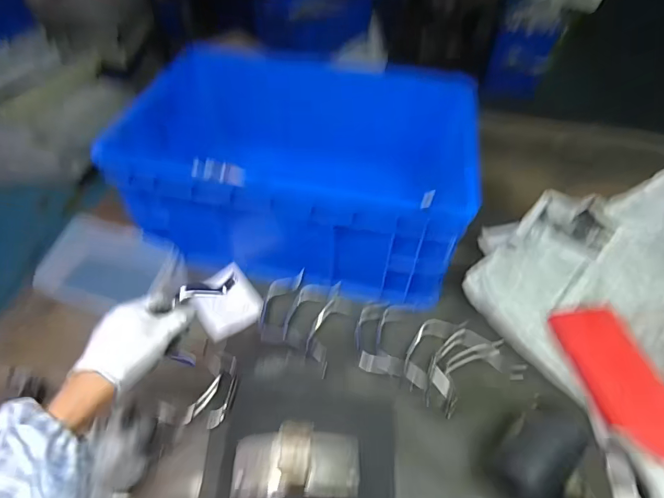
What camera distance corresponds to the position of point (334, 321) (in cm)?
60.7

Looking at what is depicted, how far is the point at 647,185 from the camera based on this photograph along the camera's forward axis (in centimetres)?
69.0

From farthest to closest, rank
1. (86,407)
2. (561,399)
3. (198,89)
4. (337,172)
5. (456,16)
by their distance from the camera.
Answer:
(456,16) > (337,172) > (198,89) > (561,399) > (86,407)

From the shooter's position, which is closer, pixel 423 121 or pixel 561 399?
pixel 561 399

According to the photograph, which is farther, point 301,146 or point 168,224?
point 301,146

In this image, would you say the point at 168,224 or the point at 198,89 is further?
the point at 198,89

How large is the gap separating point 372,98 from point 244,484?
692mm

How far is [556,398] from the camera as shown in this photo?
54.9cm

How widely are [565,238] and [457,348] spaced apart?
301 millimetres

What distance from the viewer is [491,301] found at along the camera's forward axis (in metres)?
0.621

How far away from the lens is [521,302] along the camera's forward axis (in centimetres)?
63.2

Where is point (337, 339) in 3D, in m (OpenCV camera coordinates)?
(0.007, 0.130, 0.593)

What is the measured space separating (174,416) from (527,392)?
1.547ft

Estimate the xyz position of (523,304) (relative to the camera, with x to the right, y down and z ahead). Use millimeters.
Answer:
(293, 84, 633)

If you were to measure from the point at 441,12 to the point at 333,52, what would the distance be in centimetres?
70.8

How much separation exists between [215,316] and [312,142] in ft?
1.372

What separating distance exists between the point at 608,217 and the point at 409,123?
386 mm

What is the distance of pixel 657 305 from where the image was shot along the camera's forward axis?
604 millimetres

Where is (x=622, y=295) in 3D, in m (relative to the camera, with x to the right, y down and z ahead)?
(0.447, 0.072, 0.636)

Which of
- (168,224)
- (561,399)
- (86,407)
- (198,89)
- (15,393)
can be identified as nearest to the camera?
(86,407)

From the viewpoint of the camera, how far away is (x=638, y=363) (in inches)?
22.36

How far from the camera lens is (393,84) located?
2.645ft

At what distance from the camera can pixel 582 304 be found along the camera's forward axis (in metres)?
0.661
